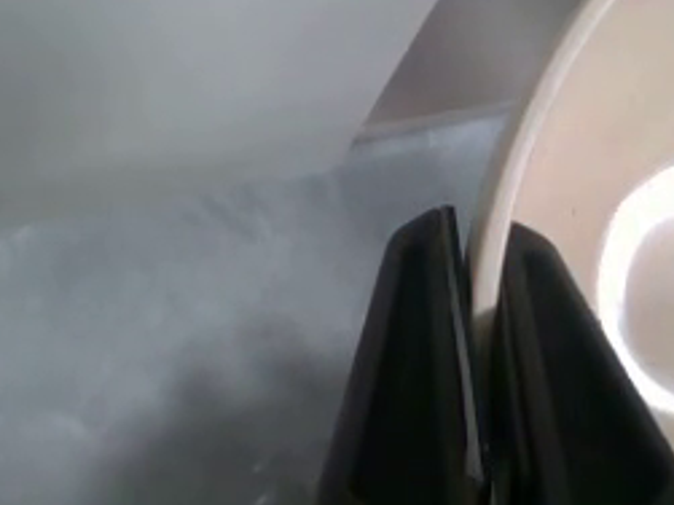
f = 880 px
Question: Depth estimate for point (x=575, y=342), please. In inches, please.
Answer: 3.6 inches

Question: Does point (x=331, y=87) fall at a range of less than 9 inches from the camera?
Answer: no

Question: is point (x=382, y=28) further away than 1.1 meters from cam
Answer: no

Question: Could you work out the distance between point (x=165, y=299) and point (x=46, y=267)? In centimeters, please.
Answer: 9.9 centimeters

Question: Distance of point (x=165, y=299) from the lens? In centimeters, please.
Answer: 76.1 centimeters

